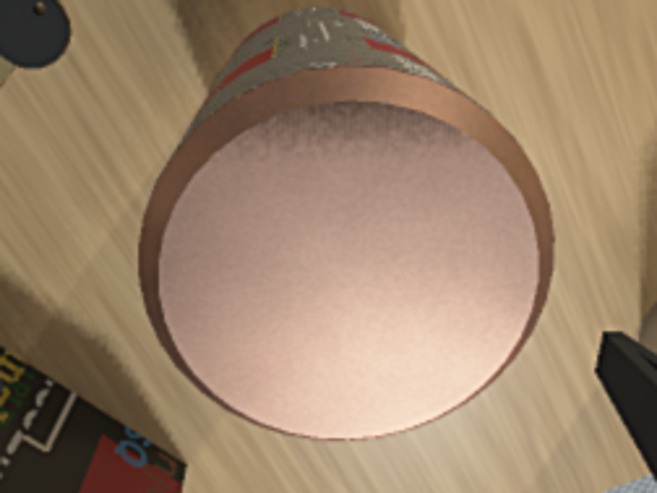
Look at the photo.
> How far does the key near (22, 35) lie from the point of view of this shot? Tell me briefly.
7.4 inches.
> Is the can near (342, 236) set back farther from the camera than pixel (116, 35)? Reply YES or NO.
NO
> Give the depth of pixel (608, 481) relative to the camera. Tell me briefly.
11.2 inches or so.
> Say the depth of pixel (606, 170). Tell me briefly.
Somewhere near 8.8 inches.
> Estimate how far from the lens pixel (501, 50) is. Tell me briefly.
Approximately 8.0 inches.
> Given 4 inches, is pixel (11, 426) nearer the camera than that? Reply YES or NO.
NO
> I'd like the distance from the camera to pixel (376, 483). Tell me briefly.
Roughly 11.0 inches from the viewpoint.
